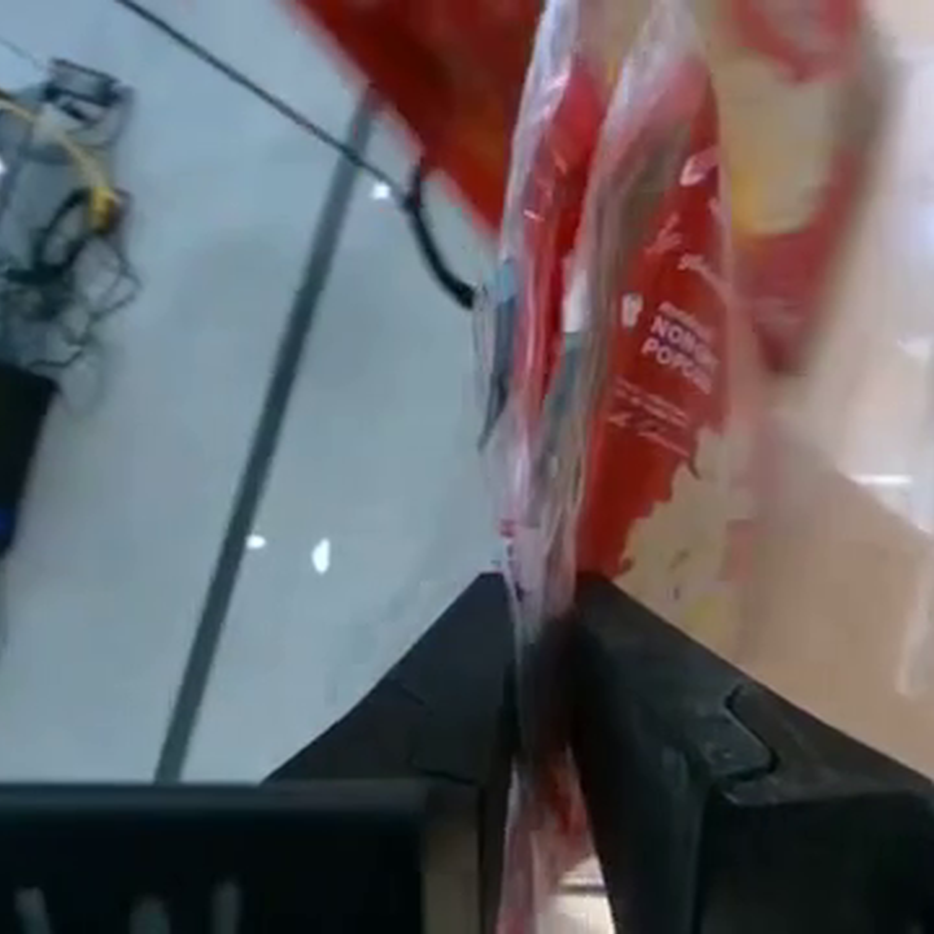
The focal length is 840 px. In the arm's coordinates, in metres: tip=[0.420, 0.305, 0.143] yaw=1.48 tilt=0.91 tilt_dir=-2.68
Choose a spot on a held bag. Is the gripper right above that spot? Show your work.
Held bag: at (631, 338)
Going straight down, the gripper lands at: (803, 717)
Offset right in the image ≈ 0.018 m (measured parallel to the ground, though from here the point appears left of the landing spot)
Offset up in the image ≈ 0.033 m
Image right, in the arm's axes = (cos(yaw), sin(yaw)) = (cos(1.48), sin(1.48)) = (0.091, 0.996)
Image up, in the arm's axes = (-sin(yaw), cos(yaw)) = (-0.996, 0.091)
Move = offset right × image right + offset up × image up = 0.018 × (0.091, 0.996) + 0.033 × (-0.996, 0.091) = (-0.031, 0.021) m
Target = tip + move = (0.420, 0.305) + (-0.031, 0.021) = (0.389, 0.326) m
Distance to move = √((-0.031)² + 0.021²) = 0.037 m
Lined up (within 0.02 m)? 0.037 ≥ 0.02, so no
